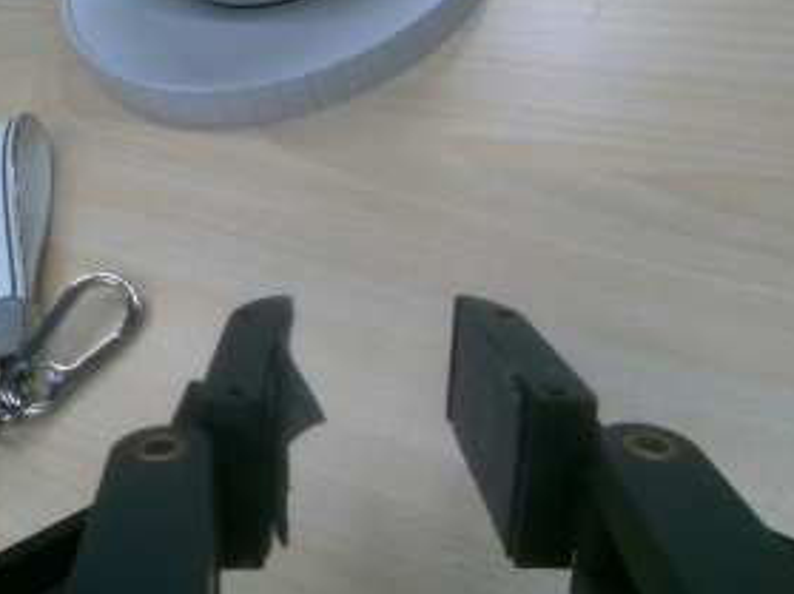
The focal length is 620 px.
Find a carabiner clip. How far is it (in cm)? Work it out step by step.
Pixel: (15, 370)
Edges: (43, 320), (91, 368)
Size in the image = √((91 - 43)² + (368 - 320)²) = 68 px
Physical size ≈ 2.0 cm
Depth = focal length × physical size / size in the image = 620 × 2.0 / 68 = 18.2 cm
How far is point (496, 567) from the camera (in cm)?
12.9
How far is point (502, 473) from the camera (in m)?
0.080
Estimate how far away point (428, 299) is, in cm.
16.1
